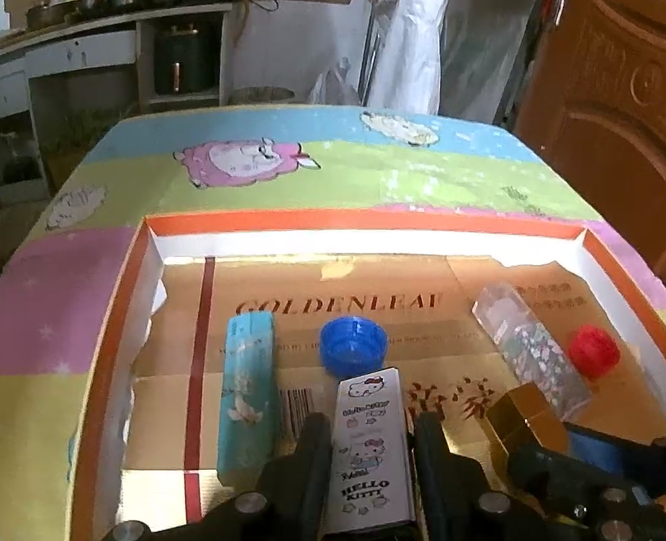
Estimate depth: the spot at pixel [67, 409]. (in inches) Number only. 5.9
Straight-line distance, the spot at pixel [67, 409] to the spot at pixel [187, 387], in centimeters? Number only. 6.2
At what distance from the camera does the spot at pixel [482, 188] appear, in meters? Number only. 0.357
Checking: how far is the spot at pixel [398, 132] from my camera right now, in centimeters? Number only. 44.9
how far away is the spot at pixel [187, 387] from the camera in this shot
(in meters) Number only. 0.164
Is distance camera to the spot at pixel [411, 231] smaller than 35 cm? Yep.
